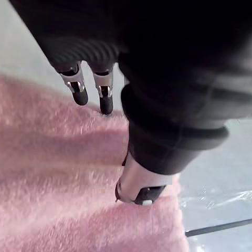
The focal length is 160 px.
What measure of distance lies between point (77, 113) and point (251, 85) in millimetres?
197

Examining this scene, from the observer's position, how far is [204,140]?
0.214 feet

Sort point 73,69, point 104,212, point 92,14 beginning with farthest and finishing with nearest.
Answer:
1. point 104,212
2. point 73,69
3. point 92,14

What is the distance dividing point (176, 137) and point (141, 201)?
0.061 m

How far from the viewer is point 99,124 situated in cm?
22.5

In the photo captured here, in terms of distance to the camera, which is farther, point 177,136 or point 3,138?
point 3,138

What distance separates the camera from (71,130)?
209mm

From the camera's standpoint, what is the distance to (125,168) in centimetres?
9.6

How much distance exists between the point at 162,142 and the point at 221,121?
2.5cm

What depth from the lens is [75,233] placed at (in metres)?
0.149

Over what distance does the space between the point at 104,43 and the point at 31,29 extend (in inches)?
1.38

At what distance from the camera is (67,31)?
0.067m

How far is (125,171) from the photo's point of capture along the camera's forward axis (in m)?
0.096

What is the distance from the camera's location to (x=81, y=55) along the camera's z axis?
3.32 inches

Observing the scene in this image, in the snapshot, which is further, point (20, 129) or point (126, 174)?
point (20, 129)

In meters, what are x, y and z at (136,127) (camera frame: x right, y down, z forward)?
(0.004, 0.001, 0.069)

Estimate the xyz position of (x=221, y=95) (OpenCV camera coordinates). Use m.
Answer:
(0.032, -0.010, 0.054)

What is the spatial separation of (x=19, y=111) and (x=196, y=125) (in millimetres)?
219

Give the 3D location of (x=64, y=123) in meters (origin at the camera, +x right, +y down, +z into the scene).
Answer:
(-0.082, -0.003, 0.211)

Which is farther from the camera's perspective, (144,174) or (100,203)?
(100,203)

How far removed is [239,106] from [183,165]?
36 mm

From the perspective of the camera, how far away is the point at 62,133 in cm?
20.5

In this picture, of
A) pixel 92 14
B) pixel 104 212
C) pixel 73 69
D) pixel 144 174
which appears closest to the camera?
pixel 92 14
